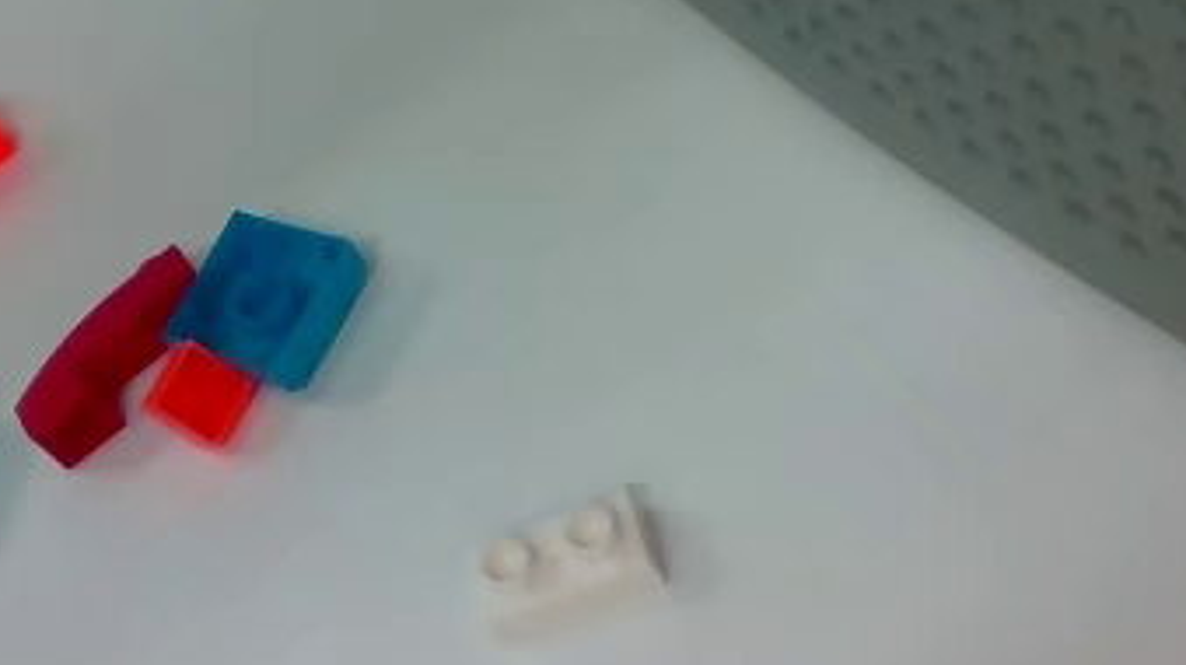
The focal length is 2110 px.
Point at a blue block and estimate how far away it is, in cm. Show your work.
Location: (278, 288)
Edge pixels: (235, 366), (304, 228)
Size in pixels = sqrt((304 - 235)**2 + (366 - 228)**2) = 154 px
Physical size ~ 3.2 cm
Distance = focal length * physical size / size in pixels = 2110 * 3.2 / 154 = 43.8 cm
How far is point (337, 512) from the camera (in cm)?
40.6
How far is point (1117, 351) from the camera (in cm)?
35.0
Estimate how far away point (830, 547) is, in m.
0.356
